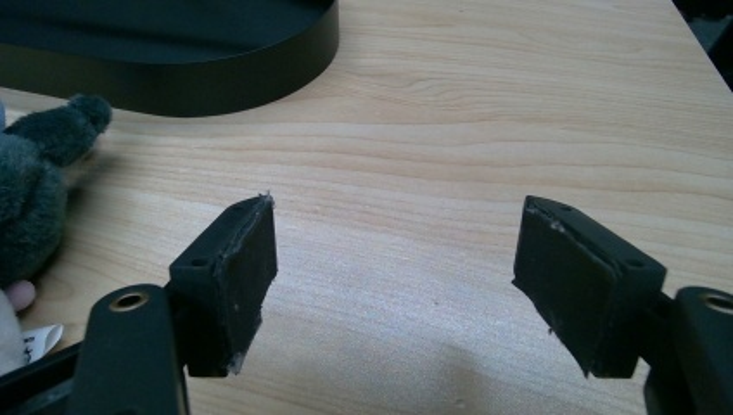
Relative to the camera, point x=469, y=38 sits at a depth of 242mm.
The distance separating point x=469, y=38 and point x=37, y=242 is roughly 243mm.
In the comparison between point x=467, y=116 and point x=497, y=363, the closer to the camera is point x=497, y=363.
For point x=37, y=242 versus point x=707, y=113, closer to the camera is point x=37, y=242.
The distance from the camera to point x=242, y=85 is 182mm.
